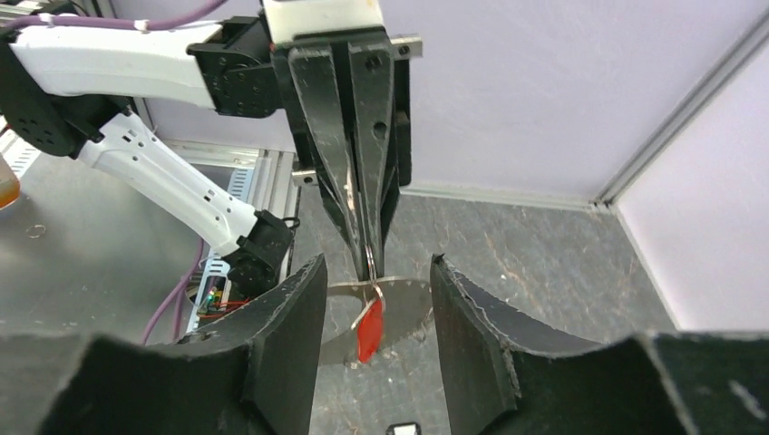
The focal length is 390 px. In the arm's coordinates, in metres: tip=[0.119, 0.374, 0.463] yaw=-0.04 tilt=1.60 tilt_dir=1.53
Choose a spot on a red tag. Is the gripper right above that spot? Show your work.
Red tag: at (369, 328)
Spot straight below the gripper: (356, 330)
Error right in the image ≈ 0.007 m
Error up in the image ≈ 0.001 m
Image right, in the arm's axes = (cos(yaw), sin(yaw)) = (cos(-0.04), sin(-0.04)) = (0.999, -0.040)
Image up, in the arm's axes = (-sin(yaw), cos(yaw)) = (0.040, 0.999)
Move = error right * image right + error up * image up = 0.007 * (0.999, -0.040) + 0.001 * (0.040, 0.999) = (0.007, 0.001) m
Goal = tip + move = (0.119, 0.374) + (0.007, 0.001) = (0.126, 0.375) m
Distance to move = sqrt(0.007^2 + 0.001^2) = 0.007 m
Lined up (within 0.02 m)? 0.007 < 0.02, so yes
